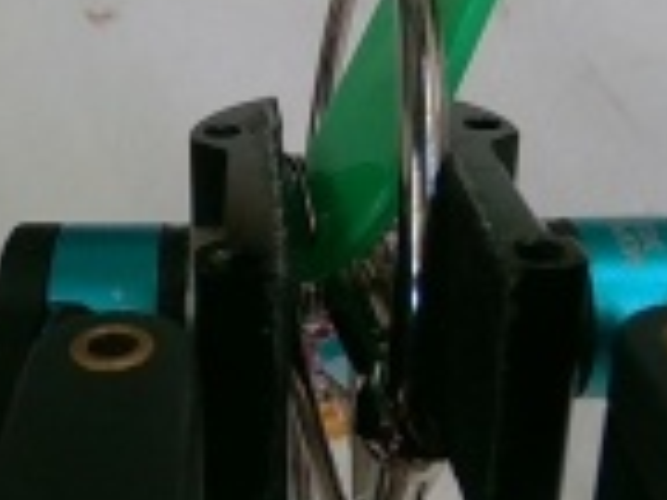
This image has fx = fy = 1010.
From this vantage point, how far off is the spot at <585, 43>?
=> The camera is 317 millimetres from the spot at <585, 43>.
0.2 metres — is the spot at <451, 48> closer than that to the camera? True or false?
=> True.
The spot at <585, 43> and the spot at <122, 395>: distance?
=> Approximately 277 millimetres.
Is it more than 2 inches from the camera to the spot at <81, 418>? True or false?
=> True.
